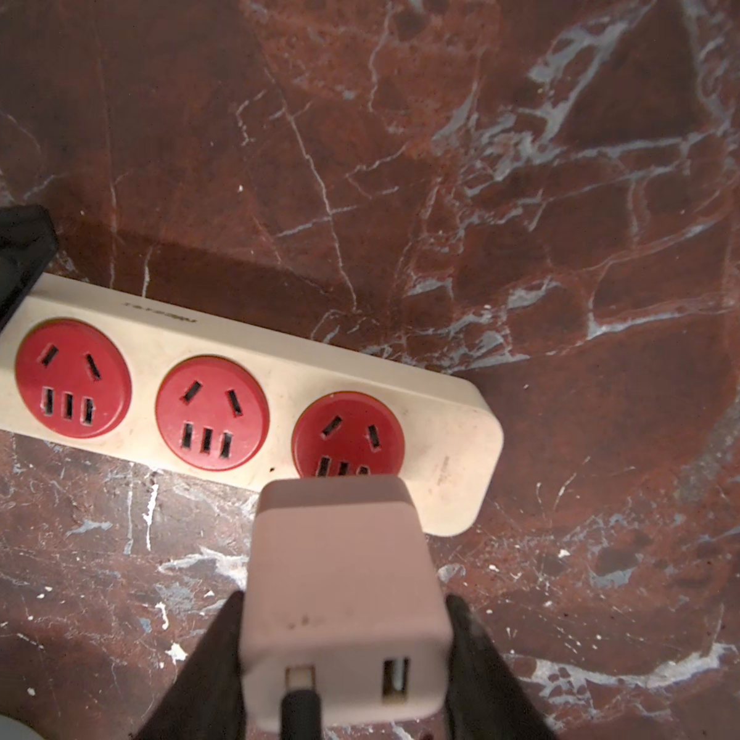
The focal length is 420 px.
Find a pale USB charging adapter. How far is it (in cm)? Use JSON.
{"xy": [345, 625], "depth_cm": 7.7}
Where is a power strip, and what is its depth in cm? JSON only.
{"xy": [451, 430], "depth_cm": 13.3}
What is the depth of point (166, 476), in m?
0.17
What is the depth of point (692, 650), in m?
0.19
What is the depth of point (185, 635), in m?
0.20
